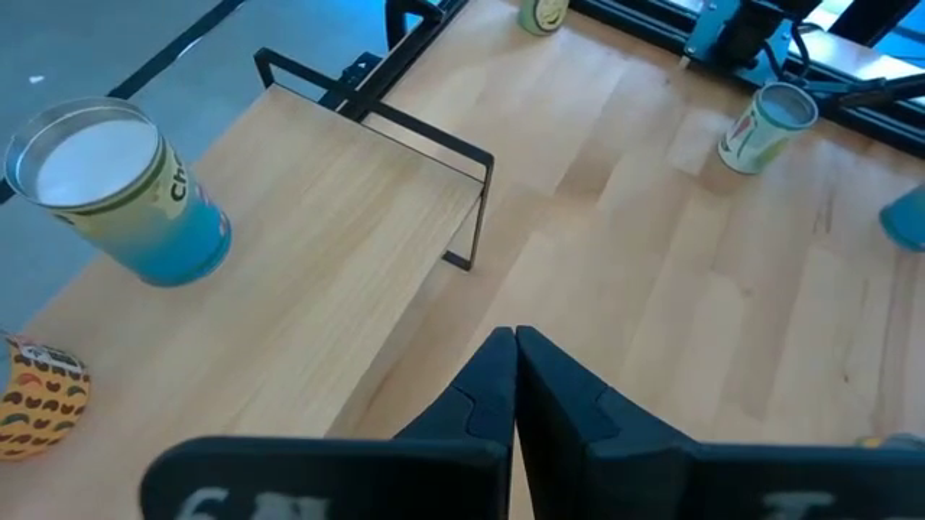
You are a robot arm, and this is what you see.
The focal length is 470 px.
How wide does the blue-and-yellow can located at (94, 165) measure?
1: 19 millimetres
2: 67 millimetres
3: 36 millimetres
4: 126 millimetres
2
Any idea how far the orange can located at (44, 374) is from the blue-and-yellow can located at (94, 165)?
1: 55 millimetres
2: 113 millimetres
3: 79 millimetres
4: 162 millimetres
2
